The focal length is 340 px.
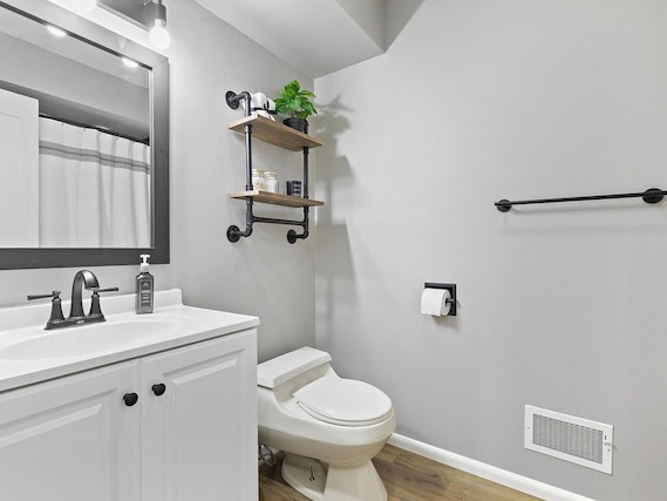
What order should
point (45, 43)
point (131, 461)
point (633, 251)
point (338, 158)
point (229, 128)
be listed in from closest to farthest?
point (131, 461) < point (45, 43) < point (633, 251) < point (229, 128) < point (338, 158)

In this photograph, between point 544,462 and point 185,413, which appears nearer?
point 185,413

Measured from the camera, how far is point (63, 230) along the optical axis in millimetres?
1099

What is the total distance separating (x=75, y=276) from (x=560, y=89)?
6.39ft

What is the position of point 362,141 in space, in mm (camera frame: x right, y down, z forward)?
(165, -628, 1985)

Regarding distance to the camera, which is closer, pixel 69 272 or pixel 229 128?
pixel 69 272

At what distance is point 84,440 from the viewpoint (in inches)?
28.7

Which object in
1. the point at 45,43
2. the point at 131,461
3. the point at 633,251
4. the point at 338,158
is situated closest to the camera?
the point at 131,461

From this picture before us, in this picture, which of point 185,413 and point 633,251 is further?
point 633,251

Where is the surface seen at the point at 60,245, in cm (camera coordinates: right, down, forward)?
(-89, -2, 109)

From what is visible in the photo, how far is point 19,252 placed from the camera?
0.99 metres

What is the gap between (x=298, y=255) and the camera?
2.04 m

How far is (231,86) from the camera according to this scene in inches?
64.8

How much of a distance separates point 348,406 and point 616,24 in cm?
182

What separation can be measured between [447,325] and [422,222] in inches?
21.1

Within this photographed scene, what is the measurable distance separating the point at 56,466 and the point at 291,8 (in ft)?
6.00

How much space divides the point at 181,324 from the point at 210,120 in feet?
3.07

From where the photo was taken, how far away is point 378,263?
195 cm

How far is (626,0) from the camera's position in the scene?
4.39 feet

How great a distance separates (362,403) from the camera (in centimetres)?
145

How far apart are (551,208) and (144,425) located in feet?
5.41

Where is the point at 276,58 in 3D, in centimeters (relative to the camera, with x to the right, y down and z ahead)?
(-33, -108, 191)

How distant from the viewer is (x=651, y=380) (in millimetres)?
1323
